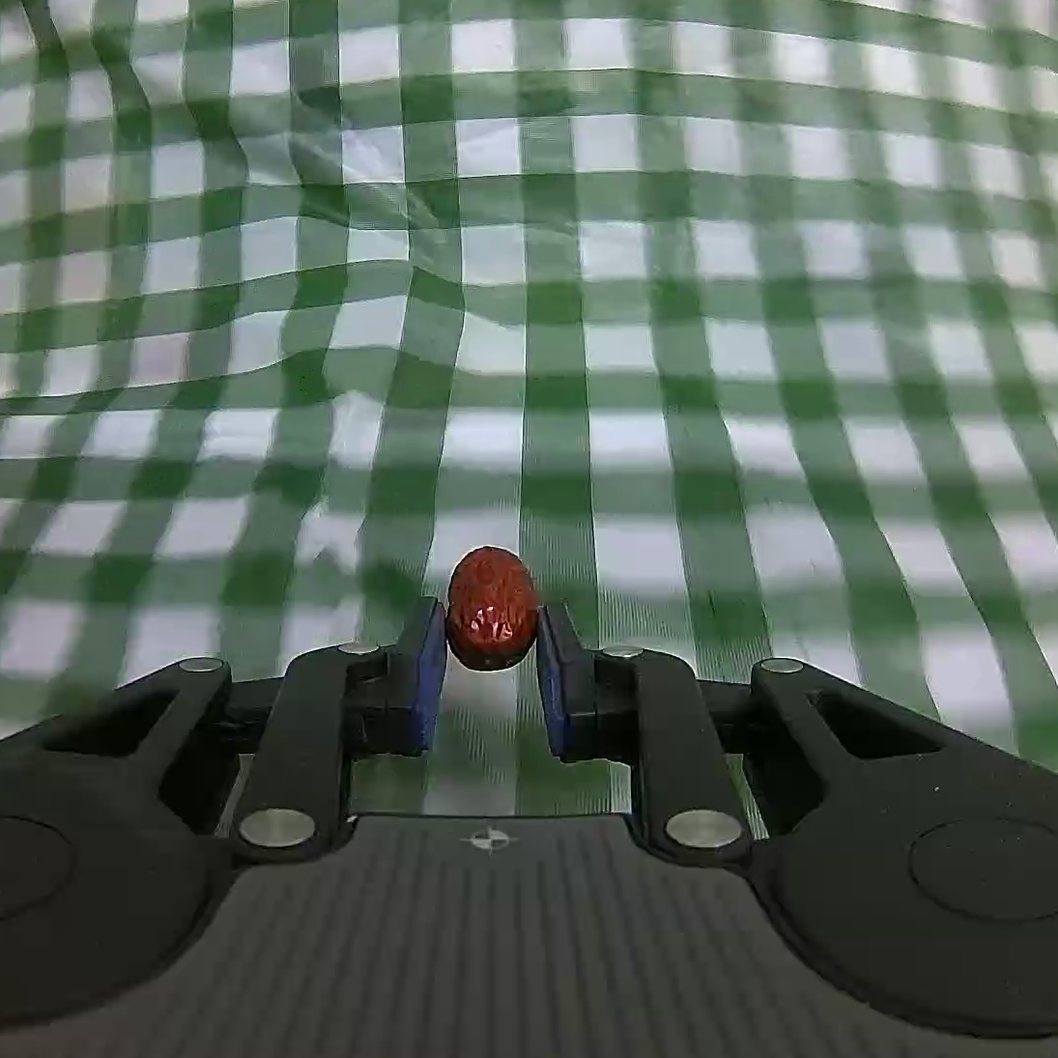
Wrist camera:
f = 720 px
Input: Planning a pinch grasp on the dark red fruit seen at (x=490, y=619): how wide is it? (Unit: mm) Roughly is fine.
Output: 16 mm
Input: How far is it from the dark red fruit seen at (x=490, y=619) over to the green checked cloth seen at (x=758, y=218)?
A: 299 mm
B: 199 mm
C: 133 mm
Output: A
Input: Can you see whether the green checked cloth or the dark red fruit seen at (x=490, y=619) is farther from the camera?
A: the green checked cloth
B: the dark red fruit
Output: A
